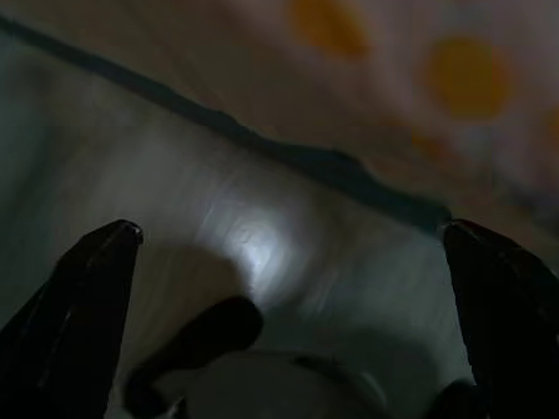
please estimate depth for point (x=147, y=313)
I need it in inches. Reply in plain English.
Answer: I'd say 22.7 in.
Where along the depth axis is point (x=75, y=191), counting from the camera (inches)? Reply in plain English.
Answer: Its depth is about 22.3 in.
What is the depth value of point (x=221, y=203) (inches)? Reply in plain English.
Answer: The camera is 23.6 in from point (x=221, y=203).
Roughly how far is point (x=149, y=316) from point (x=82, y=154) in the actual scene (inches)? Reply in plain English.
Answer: Somewhere around 7.9 in.
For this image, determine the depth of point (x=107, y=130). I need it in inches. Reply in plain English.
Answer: Point (x=107, y=130) sits about 22.7 in away.
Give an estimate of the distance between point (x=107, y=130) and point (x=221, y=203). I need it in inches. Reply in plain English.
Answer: 6.2 in
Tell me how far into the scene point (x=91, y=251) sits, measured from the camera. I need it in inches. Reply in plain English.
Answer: About 3.5 in from the camera.
